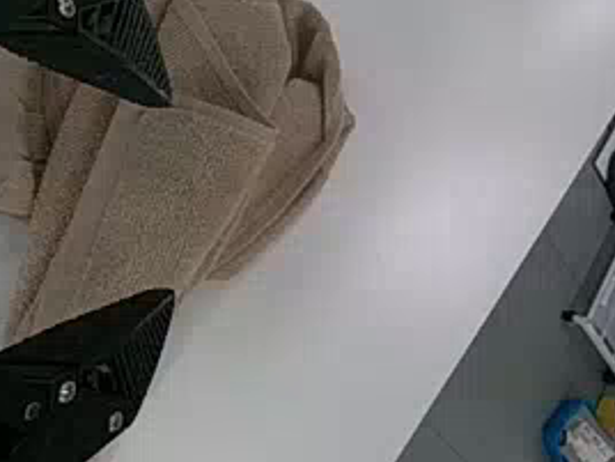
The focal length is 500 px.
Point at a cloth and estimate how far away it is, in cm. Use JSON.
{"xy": [143, 212], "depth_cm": 29.0}
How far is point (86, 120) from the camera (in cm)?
27.5
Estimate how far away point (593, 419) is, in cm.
179.3
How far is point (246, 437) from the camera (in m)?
0.343
